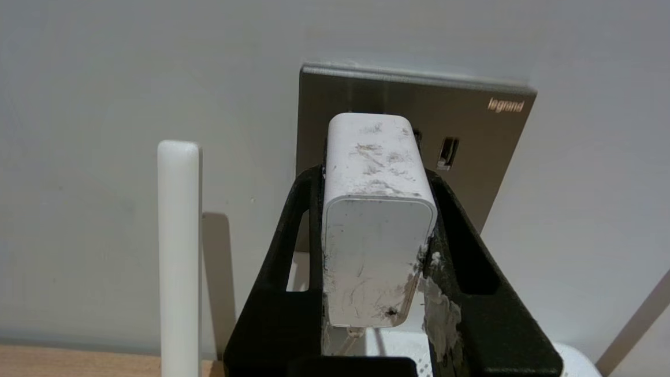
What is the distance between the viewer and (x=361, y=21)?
5.34 inches

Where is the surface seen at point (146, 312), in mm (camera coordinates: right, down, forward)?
(-108, 71, 214)

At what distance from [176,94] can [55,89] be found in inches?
1.90

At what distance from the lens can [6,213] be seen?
180 mm

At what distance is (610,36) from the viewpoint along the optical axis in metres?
0.137

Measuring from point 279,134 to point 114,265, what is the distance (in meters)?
0.119

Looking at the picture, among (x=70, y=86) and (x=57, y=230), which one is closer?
(x=70, y=86)

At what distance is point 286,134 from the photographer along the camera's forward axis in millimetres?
158

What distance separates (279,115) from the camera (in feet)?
0.505

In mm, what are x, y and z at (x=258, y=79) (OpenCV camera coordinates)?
(-30, -42, 147)

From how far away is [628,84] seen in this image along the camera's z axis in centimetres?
14.6

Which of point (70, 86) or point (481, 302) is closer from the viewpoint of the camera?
point (481, 302)

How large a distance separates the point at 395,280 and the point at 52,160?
15.7 cm

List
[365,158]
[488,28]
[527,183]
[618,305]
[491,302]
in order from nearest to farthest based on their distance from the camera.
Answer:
1. [491,302]
2. [365,158]
3. [488,28]
4. [527,183]
5. [618,305]

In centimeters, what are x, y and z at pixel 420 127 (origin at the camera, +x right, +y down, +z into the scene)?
(3.3, -2.4, 14.7)

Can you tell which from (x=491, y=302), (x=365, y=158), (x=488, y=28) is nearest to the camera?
(x=491, y=302)

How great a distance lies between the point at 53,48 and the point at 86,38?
14mm

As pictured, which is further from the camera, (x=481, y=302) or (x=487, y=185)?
(x=487, y=185)

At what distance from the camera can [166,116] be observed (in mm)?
154

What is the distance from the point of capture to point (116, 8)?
13.5 centimetres

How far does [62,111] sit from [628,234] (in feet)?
0.866

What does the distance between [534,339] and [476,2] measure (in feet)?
0.369

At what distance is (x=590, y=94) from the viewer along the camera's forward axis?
5.82 inches
